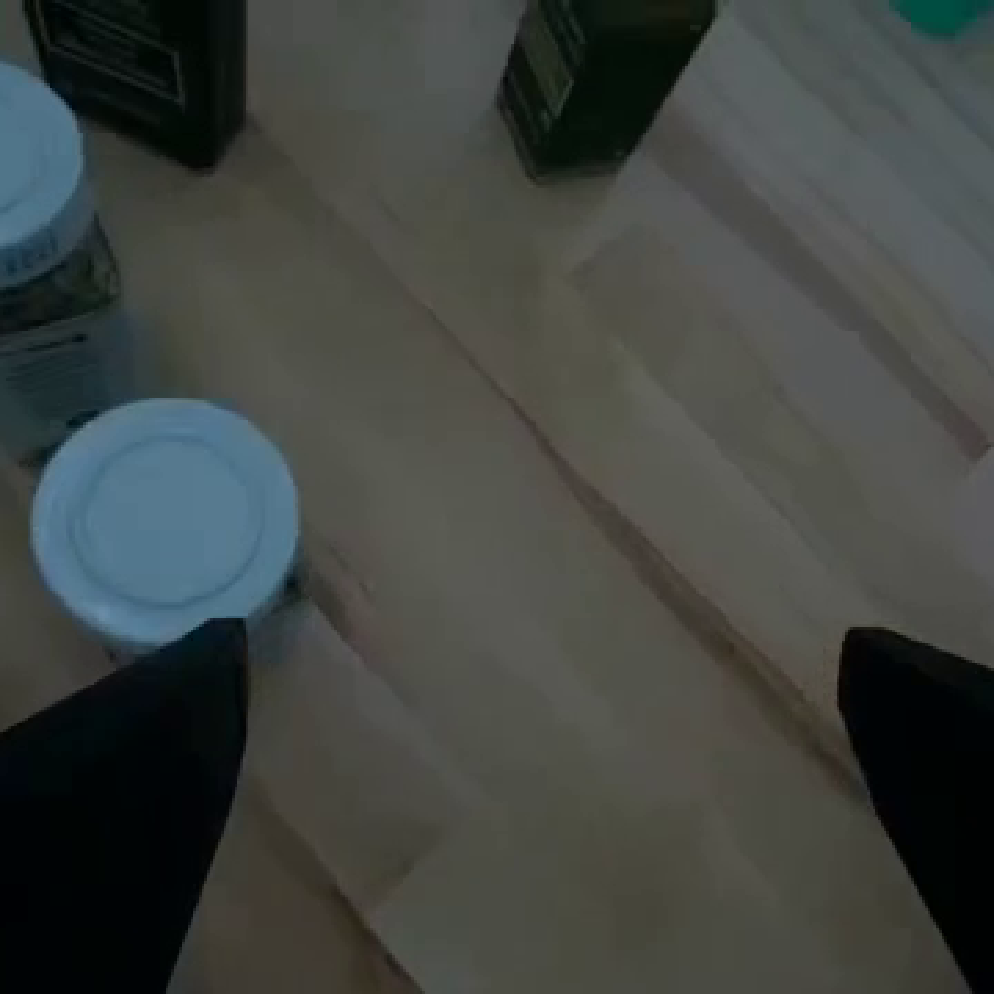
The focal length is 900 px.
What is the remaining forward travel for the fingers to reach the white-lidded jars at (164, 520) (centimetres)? About 5 centimetres
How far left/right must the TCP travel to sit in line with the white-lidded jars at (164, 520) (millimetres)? Left by 64 millimetres
